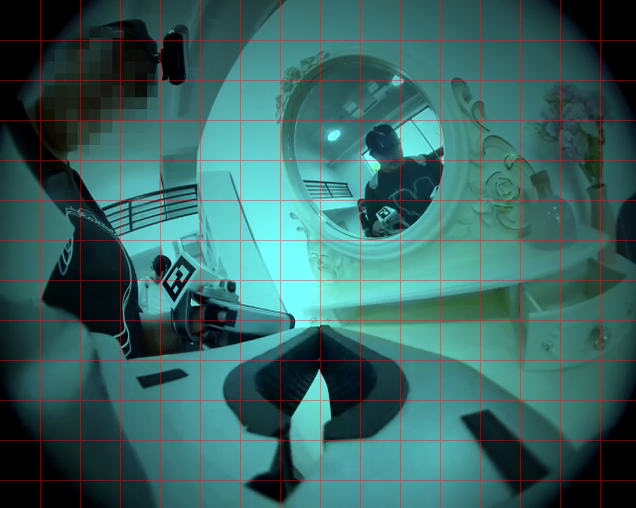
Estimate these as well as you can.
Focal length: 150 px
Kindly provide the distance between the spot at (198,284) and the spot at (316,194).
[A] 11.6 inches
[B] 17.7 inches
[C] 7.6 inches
[B] 17.7 inches

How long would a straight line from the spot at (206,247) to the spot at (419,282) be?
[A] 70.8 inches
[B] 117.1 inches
[A] 70.8 inches

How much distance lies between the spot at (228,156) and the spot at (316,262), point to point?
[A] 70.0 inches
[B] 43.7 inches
[B] 43.7 inches

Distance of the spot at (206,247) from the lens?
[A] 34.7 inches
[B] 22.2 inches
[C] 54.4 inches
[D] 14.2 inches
[C] 54.4 inches

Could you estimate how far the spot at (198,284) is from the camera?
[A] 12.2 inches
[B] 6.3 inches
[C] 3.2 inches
[B] 6.3 inches

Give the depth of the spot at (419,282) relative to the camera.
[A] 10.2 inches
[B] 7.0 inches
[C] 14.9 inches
[A] 10.2 inches

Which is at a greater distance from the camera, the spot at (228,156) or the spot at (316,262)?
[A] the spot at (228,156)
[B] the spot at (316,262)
[A] the spot at (228,156)

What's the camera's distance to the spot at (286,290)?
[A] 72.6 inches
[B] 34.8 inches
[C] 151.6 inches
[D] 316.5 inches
[B] 34.8 inches

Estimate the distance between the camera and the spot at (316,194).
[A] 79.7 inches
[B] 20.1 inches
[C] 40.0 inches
[B] 20.1 inches

